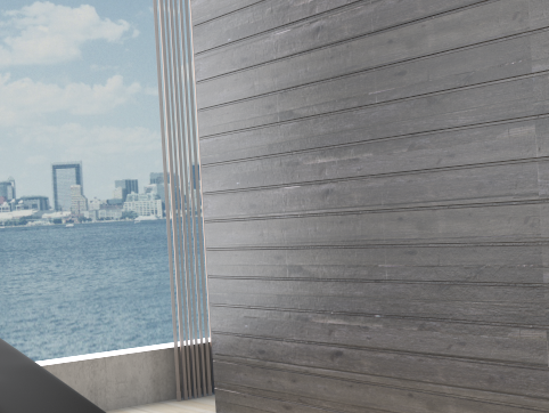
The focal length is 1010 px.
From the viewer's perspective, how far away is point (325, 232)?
12.7 ft

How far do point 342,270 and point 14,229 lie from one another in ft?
101

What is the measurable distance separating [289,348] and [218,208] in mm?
775

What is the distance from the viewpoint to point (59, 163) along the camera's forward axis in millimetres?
33470

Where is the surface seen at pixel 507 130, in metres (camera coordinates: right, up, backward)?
(0.72, 0.23, -3.08)

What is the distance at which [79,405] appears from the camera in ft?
9.15

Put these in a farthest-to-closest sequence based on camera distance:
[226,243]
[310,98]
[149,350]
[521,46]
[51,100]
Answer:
[51,100], [149,350], [226,243], [310,98], [521,46]

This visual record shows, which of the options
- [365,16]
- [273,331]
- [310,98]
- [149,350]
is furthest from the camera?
[149,350]

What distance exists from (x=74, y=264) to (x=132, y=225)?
226 cm

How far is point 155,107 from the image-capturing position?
33.7m

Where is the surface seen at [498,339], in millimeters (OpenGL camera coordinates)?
(708, -419, -3150)

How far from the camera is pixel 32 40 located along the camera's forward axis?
110 ft

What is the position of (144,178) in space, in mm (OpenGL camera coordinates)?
(-4284, 913, -33654)

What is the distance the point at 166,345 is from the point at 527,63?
2.82 meters

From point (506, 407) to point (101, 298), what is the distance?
31110 millimetres

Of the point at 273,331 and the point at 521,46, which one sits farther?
the point at 273,331

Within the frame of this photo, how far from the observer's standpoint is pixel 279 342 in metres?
4.17

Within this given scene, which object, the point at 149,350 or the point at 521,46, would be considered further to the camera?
the point at 149,350

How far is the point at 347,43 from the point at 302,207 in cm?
68

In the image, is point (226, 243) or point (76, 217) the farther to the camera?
point (76, 217)

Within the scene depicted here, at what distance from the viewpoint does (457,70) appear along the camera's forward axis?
10.7ft

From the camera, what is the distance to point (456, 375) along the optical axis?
10.9 ft

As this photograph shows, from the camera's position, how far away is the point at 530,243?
303 cm
